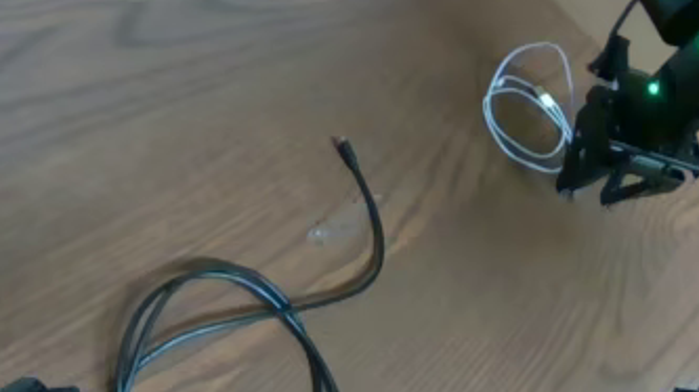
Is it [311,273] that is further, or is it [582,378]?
[582,378]

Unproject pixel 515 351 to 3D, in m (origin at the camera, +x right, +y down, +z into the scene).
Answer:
(0.131, 0.122, 0.533)

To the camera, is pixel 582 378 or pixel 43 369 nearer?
pixel 43 369

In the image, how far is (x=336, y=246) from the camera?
1.684 ft

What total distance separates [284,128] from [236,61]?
73mm

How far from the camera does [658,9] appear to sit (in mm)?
502

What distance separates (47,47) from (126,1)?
0.279 ft

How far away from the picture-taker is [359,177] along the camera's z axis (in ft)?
1.835

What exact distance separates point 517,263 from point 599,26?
0.418 meters

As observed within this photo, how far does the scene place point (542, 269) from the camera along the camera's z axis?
595mm

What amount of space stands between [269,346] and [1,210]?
185 mm

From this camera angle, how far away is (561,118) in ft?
2.398

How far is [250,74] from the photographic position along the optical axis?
1.873 ft

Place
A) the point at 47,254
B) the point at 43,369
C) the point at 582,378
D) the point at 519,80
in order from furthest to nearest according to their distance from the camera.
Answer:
the point at 519,80, the point at 582,378, the point at 47,254, the point at 43,369

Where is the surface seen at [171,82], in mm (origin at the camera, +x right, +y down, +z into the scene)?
(-137, -88, 529)

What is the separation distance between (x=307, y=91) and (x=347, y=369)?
0.245 metres

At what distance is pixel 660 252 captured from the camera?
679 millimetres

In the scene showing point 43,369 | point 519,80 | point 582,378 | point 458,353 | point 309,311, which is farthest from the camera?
point 519,80

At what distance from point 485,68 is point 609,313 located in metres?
0.285

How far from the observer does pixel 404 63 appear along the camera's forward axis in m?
0.666

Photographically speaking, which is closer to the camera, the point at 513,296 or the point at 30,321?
the point at 30,321

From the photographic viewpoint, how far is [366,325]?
48.7 cm

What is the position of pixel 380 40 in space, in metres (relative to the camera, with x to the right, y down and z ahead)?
(0.032, -0.153, 0.668)
